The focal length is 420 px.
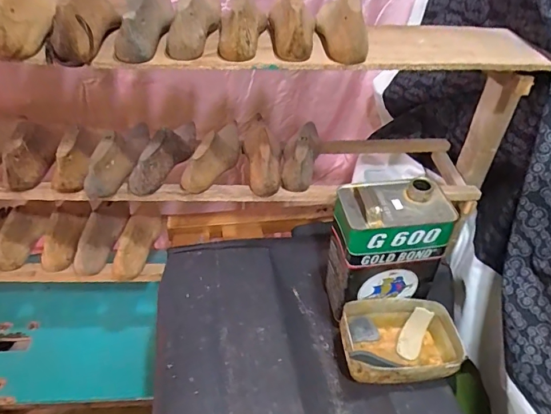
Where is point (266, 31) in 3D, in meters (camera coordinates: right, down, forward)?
(-0.016, -0.310, 0.736)

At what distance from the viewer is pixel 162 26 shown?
0.633 meters

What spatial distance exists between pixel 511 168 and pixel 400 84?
37.8 cm

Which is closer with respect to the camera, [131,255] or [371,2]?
[131,255]

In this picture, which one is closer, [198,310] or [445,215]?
[445,215]

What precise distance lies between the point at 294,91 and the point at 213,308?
67.3 centimetres

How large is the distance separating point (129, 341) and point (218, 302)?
15.12 inches

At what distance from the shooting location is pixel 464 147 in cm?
87.2

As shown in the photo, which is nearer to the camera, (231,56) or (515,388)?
(231,56)

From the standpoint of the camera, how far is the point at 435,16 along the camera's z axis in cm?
102.7

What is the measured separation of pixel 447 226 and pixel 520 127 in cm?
28.9

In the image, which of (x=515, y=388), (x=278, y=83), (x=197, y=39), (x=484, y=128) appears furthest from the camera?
(x=278, y=83)

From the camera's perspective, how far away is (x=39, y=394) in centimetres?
90.3

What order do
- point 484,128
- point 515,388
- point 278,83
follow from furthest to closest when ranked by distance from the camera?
point 278,83
point 484,128
point 515,388

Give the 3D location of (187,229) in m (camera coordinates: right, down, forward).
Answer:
(-0.198, 0.049, 0.931)

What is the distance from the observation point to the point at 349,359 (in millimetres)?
639

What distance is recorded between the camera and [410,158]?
1.083 metres

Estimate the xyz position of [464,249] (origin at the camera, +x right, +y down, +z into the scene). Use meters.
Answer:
(0.445, 0.100, 0.977)

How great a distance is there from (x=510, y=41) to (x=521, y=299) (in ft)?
1.469

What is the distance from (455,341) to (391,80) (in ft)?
2.335

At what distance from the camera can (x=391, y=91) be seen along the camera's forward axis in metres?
1.094

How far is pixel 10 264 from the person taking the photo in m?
0.832

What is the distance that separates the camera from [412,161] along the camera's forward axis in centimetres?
108.1
